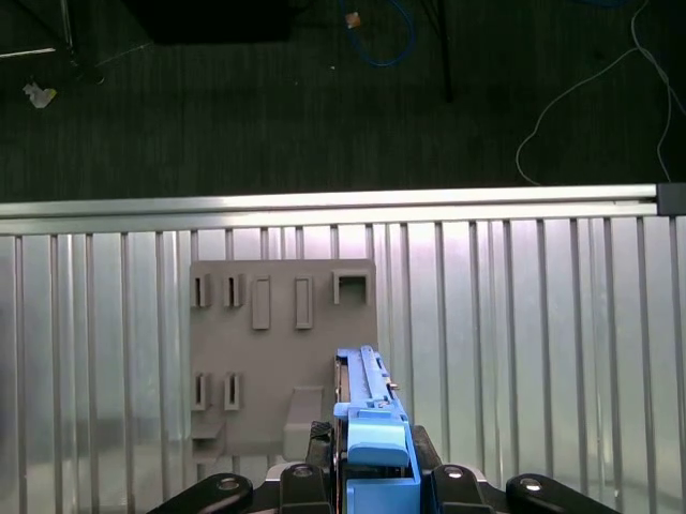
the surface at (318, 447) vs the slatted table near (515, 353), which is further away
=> the slatted table near (515, 353)
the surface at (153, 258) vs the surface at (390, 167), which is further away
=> the surface at (390, 167)
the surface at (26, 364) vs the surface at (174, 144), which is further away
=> the surface at (174, 144)
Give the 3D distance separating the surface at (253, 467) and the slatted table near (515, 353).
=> 0.325 m
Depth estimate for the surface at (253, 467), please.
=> 0.474 m
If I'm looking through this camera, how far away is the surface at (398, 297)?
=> 0.483 m
